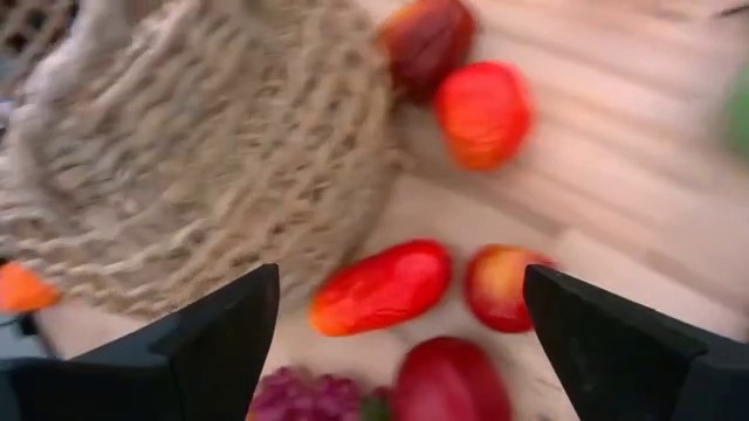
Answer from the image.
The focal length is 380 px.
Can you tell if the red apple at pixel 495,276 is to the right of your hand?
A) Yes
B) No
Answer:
A
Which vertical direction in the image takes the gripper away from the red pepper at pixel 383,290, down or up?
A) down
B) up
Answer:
B
